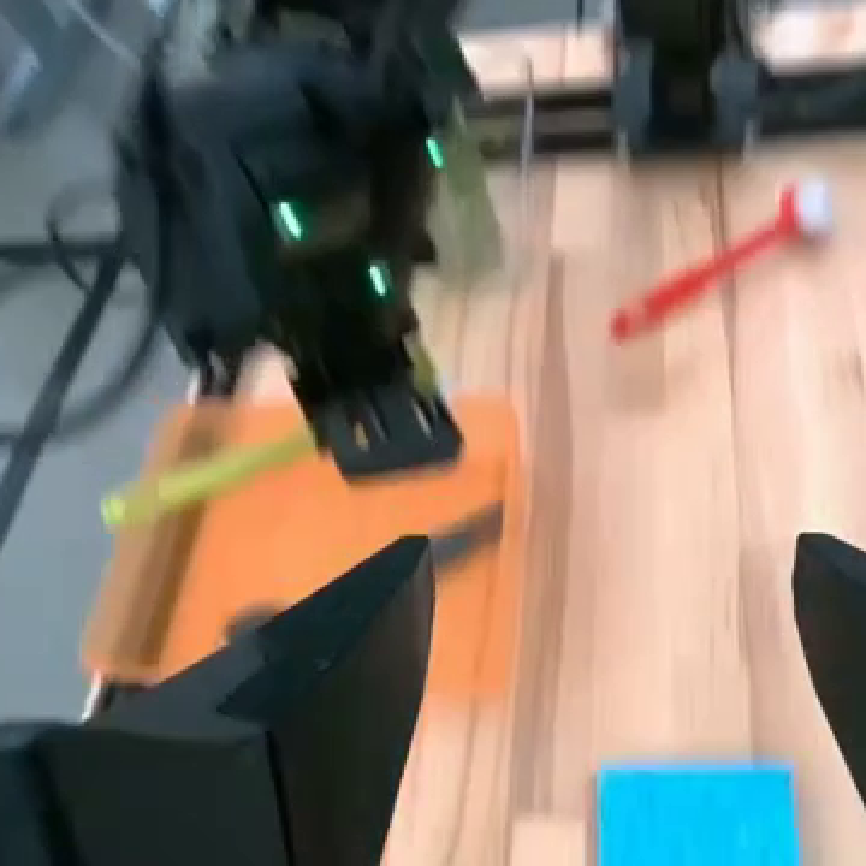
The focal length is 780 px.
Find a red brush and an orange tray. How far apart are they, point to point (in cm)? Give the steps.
Red brush: pixel (802, 220), depth ≈ 59.3 cm
Orange tray: pixel (220, 564), depth ≈ 54.4 cm
Difference in the image plane ≈ 49.5 cm
Depth difference = 59.3 − 54.4 = 4.9 cm
Total distance = √(difference in the image plane² + depth difference²) = √(49.5² + 4.9²) = 49.7 cm
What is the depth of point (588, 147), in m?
0.700
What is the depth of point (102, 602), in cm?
47.6
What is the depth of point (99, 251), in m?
1.996
